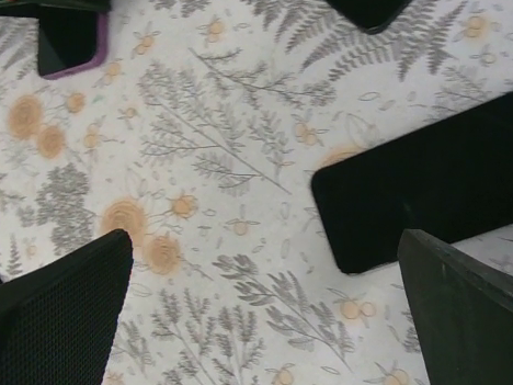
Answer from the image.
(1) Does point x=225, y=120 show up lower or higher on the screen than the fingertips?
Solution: In the picture, point x=225, y=120 appears higher than the fingertips.
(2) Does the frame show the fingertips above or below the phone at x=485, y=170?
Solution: The fingertips appear below the phone at x=485, y=170 in the frame.
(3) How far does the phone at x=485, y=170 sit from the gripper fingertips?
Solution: Estimated at 6.6 in.
